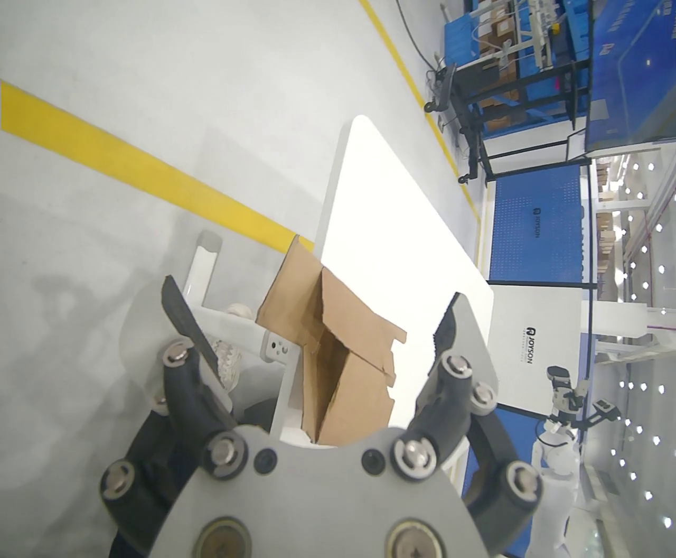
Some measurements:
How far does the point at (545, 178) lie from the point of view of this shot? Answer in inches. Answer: 120.0 in
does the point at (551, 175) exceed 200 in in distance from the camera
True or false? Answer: false
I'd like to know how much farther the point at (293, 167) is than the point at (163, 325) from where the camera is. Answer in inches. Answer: 36.0 in
